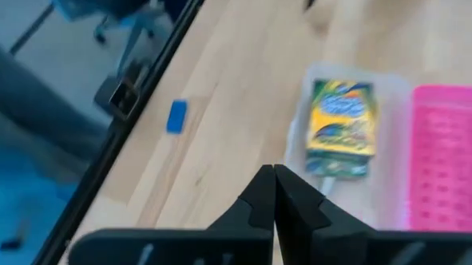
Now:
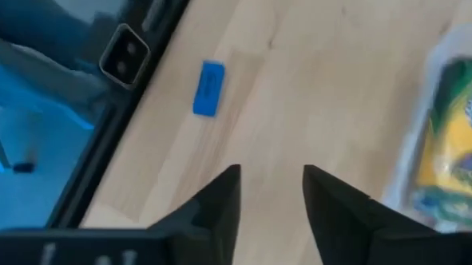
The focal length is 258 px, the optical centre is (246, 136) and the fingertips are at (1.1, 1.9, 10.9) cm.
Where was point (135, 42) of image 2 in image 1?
[130, 91]
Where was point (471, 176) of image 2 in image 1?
[324, 139]
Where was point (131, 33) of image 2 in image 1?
[127, 86]
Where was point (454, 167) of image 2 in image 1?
[316, 135]
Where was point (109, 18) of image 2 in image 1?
[114, 78]
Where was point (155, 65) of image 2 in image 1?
[143, 107]
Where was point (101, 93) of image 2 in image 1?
[104, 129]
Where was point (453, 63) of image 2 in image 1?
[313, 82]
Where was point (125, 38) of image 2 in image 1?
[125, 88]
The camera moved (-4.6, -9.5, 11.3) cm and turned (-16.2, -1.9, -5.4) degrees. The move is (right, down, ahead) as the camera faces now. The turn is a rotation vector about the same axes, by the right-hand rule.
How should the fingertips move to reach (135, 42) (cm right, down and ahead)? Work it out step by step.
In image 1: (130, 91)
Lens distortion: small
Without the rotation = (130, 91) rotated by (16.2, 1.9, 5.4) degrees = (138, -1)
Disparity in y = -1 - 42 = -43 px
Pixels from centre = -1 - 136 = -137 px
Depth = (focal length · move down - pixels from centre · move ahead) / disparity = (258 · (-9.5) - (-137) · 11.3) / (-43) = (-2451 - (-1548.1)) / (-43) = -902.9 / (-43) = 21.0 cm
Right of the camera = (x - centre x) · depth / focal length = (135 - 246) · 21.0 / 258 = -9.0 cm
Down from the camera = (y - centre y) · depth / focal length = (42 - 136) · 21.0 / 258 = -7.7 cm
From the fingertips = (right, down, depth) - fingertips = (-9.0, -7.7, 21.0) - (1.1, 1.9, 10.9) = (-10.1, -9.6, 10.1) cm
Between the fingers? no
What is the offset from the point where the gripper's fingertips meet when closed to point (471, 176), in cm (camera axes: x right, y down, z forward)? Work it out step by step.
In image 1: (324, 139)
Lens distortion: small
Without the rotation = (324, 139) rotated by (16.2, 1.9, 5.4) degrees = (339, 72)
Disparity in x = 339 - 471 = -132 px
Pixels from centre = 339 - 246 = 93 px
Depth = (focal length · move right - pixels from centre · move ahead) / disparity = (258 · (-4.6) - 93 · 11.3) / (-132) = (-1186.8 - 1050.9) / (-132) = -2237.7 / (-132) = 17.0 cm
Right of the camera ≈ 15.0 cm
Down from the camera ≈ 2.7 cm
From the fingertips = (right, down, depth) - fingertips = (15.0, 2.7, 17.0) - (1.1, 1.9, 10.9) = (13.9, 0.8, 6.1) cm
Between the fingers? no
